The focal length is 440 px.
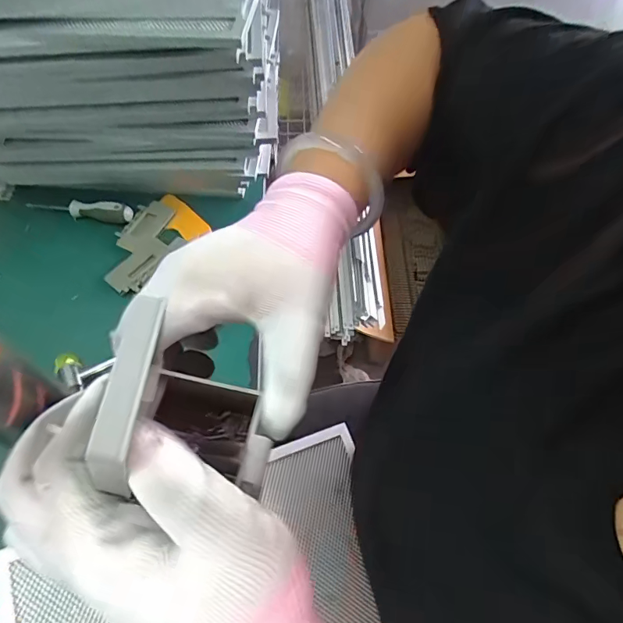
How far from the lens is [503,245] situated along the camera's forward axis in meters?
0.295

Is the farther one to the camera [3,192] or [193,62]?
[3,192]

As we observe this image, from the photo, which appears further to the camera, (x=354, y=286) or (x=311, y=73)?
(x=311, y=73)

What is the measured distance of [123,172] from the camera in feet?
1.869

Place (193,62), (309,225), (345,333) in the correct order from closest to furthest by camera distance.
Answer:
(309,225) → (193,62) → (345,333)

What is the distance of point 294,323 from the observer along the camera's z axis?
21.3 cm

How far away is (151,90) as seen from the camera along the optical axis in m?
0.437

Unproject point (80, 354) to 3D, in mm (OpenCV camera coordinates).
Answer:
(-342, 63, 648)

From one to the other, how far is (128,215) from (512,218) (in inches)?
19.91

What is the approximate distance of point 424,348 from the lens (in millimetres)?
379

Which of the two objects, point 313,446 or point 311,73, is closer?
point 313,446

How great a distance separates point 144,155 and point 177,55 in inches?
6.63

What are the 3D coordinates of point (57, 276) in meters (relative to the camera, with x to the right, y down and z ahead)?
(-0.347, -0.047, 0.596)

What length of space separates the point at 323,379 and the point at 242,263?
1.104 m

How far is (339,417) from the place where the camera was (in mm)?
643

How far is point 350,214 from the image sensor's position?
252 mm

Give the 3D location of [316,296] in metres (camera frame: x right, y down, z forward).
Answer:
(0.003, -0.008, 0.220)

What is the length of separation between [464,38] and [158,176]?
1.435ft

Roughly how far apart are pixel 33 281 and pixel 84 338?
104 mm

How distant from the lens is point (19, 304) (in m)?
0.601

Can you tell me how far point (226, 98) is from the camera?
45.1 centimetres

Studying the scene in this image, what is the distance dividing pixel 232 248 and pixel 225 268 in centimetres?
1.5

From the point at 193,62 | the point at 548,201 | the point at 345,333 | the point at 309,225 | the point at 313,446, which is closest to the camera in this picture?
the point at 309,225
